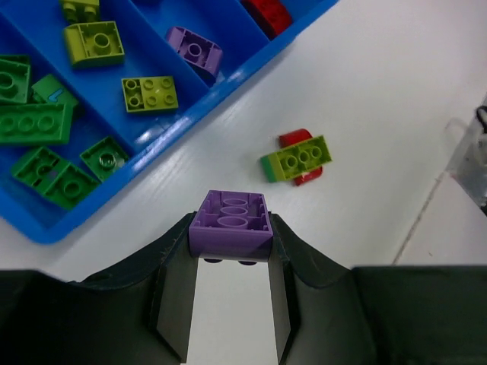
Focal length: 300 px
For a viewer looking at a mirror reflection of this photo, which item sits on the right-hand side, the red lego near (297, 136) or the green brick near (146, 94)?

The green brick.

If you walked around to the far side and faced the camera, would the red lego near (297, 136) be on your right or left relative to the green lego near (93, 43)?

Left.

Swinging the camera right or left: which one points it more at the green brick near (146, 94)?

Left.

